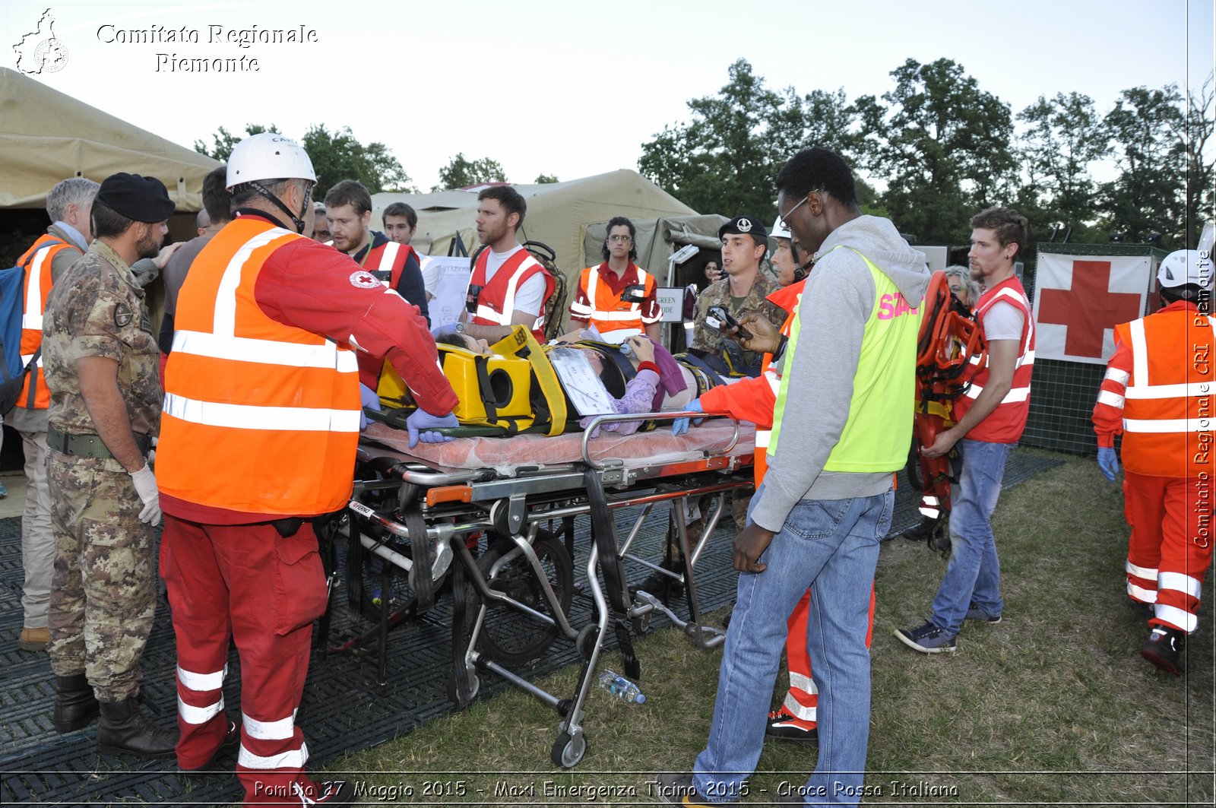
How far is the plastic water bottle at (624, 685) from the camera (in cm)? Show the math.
Opposite edges: (599, 675), (645, 702)
True span ≈ 24.6 cm
Span in pixels = √((645 - 599)² + (702 - 675)²) = 53 px
Focal length ≈ 780 px
Depth = focal length × true span / span in pixels = 780 × 24.6 / 53 = 362.0 cm
